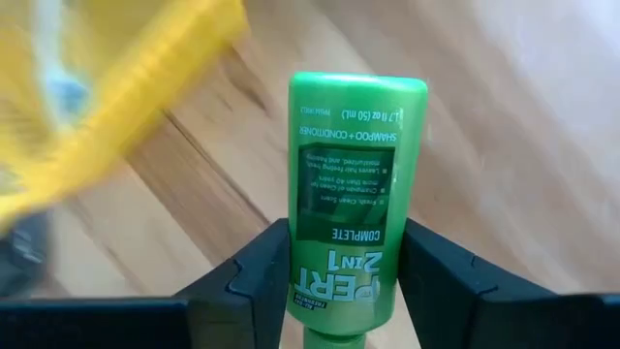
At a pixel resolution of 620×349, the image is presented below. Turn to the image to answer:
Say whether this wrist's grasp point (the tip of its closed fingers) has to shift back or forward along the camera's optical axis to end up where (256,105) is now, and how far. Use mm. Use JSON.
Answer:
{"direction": "forward", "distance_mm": 54}

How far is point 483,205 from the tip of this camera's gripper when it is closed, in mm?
85

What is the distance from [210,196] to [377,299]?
11.4 cm

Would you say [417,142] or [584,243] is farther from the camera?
[584,243]

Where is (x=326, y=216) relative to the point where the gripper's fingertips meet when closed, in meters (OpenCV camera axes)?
(-0.008, -0.007, -0.023)

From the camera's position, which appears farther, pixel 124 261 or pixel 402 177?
pixel 124 261

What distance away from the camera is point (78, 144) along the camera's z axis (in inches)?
4.60

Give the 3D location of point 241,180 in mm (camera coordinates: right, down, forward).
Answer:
(-40, 3, 169)

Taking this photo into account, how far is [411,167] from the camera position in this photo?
8.5cm

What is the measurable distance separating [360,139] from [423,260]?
34mm

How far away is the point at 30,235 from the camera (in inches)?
7.44

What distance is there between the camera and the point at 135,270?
18.6 cm

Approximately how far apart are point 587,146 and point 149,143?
22.1 cm

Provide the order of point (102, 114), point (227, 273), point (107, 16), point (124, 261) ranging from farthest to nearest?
point (124, 261) > point (107, 16) > point (102, 114) > point (227, 273)

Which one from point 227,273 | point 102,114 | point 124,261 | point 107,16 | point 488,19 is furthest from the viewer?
point 124,261

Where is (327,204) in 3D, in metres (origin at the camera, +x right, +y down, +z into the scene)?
(0.003, 0.008, 0.085)

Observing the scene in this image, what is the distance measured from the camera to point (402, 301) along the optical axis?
167mm

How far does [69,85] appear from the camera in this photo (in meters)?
0.172

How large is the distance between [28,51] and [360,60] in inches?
7.19

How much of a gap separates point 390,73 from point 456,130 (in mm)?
42

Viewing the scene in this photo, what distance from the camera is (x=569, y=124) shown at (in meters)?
0.145

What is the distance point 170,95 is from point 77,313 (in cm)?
14.2

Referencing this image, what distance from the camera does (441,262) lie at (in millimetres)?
71

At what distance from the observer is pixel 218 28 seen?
140 millimetres

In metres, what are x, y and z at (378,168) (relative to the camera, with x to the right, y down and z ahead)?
(0.016, -0.002, 0.081)

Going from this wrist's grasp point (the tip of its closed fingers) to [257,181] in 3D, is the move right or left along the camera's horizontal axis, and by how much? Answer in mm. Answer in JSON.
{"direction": "left", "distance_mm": 42}

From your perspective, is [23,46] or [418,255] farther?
[23,46]
